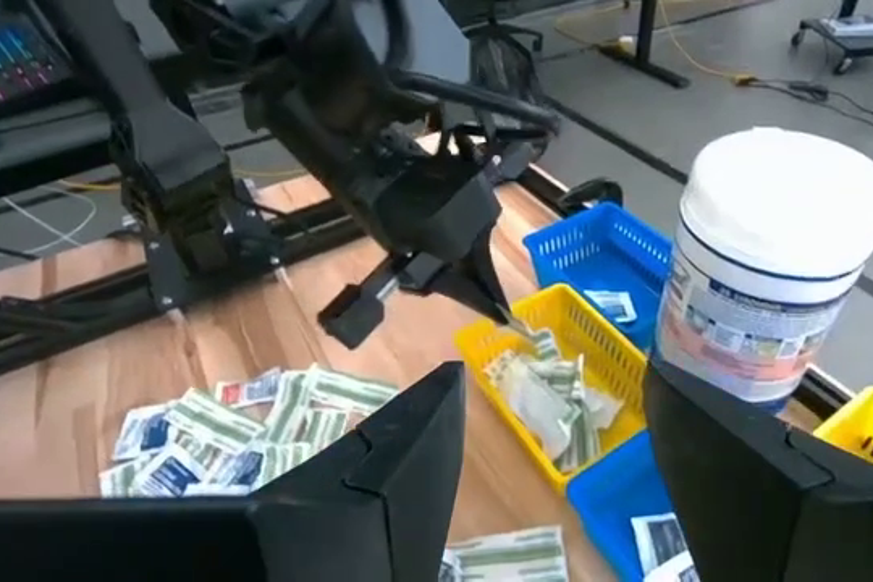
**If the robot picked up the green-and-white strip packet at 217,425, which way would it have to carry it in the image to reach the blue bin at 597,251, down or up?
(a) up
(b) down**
(a)

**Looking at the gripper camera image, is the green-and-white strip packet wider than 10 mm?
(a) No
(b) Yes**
(b)

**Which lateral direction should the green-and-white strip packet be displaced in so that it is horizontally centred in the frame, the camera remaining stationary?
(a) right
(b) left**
(a)

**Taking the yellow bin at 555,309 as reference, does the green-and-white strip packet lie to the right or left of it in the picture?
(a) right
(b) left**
(b)

